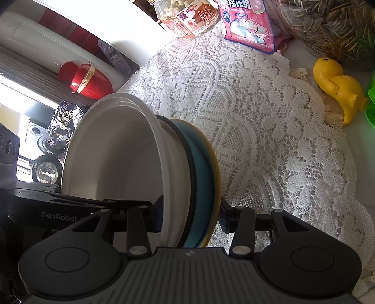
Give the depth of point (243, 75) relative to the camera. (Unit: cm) 21.4 cm
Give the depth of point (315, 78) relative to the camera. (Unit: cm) 13.7 cm
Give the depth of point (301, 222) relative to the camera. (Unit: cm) 6.7 cm
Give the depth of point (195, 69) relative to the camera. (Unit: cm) 28.6 cm
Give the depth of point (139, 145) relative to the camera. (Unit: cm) 14.8 cm
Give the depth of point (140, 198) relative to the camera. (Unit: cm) 15.4 cm
